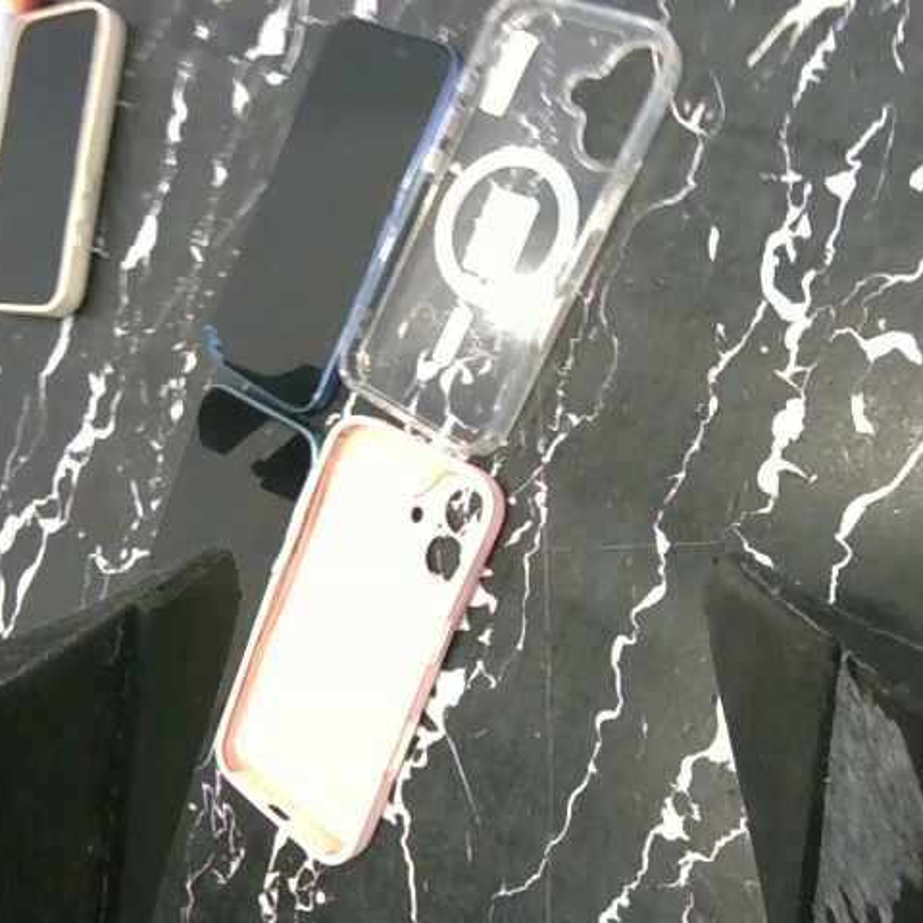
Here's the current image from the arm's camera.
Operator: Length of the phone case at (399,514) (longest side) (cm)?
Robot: That's around 15.3 cm.
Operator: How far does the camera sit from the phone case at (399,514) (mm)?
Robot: The camera is 298 mm from the phone case at (399,514).
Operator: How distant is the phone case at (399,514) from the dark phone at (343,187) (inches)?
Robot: The distance is about 5.0 in.
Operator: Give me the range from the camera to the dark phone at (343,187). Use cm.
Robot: The dark phone at (343,187) sits about 31.8 cm away.
